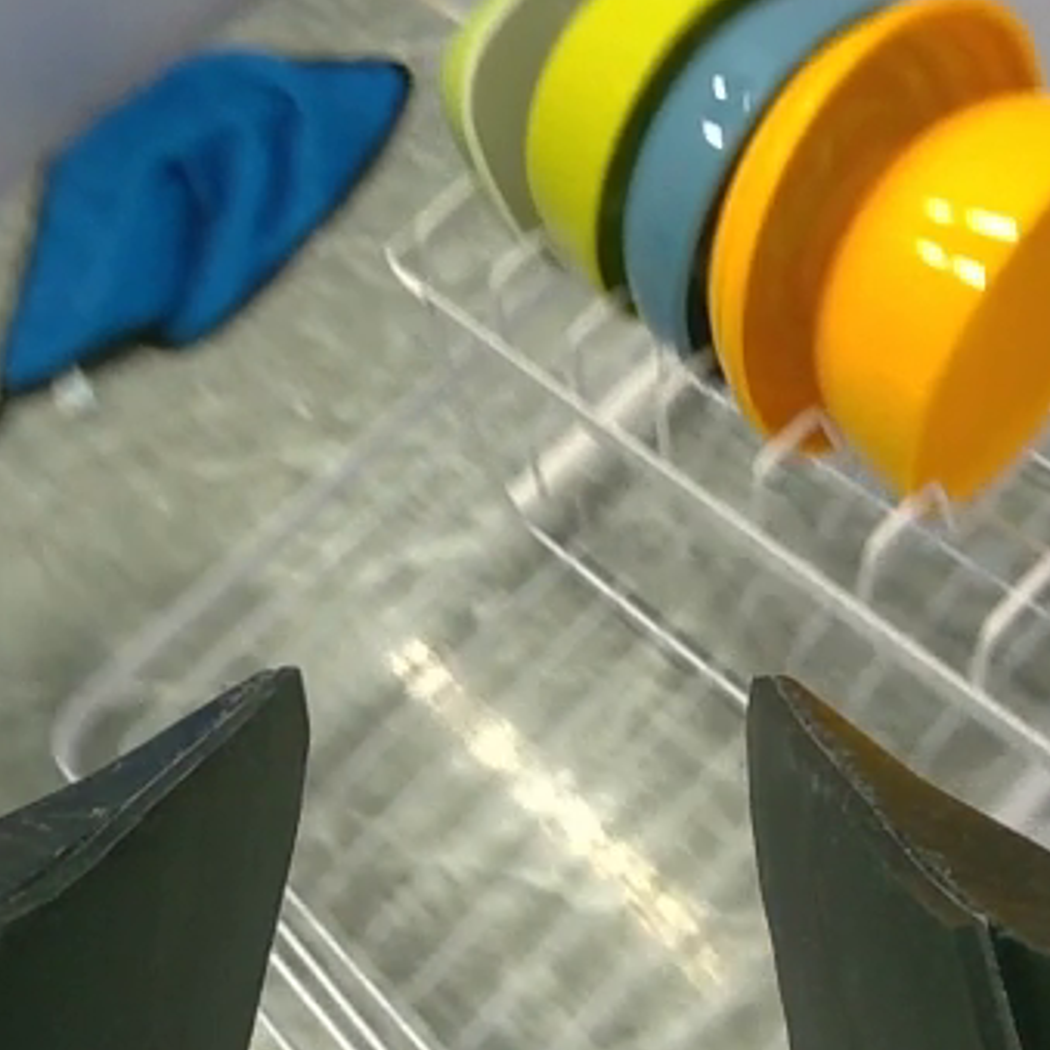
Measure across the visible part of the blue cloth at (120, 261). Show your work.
Physical size ≈ 29.9 cm
Opposite edges: (1, 381), (323, 59)
Size in the image = √((323 - 1)² + (381 - 59)²) = 455 px
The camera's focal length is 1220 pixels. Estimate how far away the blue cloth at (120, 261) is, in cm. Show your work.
Distance from the camera = focal length · physical size / size in the image = 1220 · 29.9 / 455 = 80.2 cm
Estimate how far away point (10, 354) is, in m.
0.748
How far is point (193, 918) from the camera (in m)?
0.106
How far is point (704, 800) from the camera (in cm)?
52.0
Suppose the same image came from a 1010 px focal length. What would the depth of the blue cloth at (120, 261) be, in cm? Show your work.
Distance from the camera = focal length · physical size / size in the image = 1010 · 29.9 / 455 = 66.4 cm
